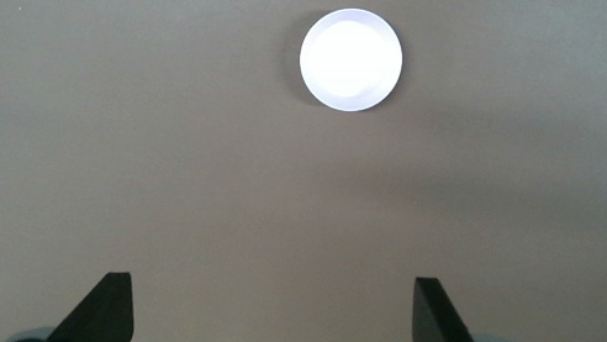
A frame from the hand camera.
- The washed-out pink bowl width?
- about 124 mm
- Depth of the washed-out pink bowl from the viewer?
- about 591 mm
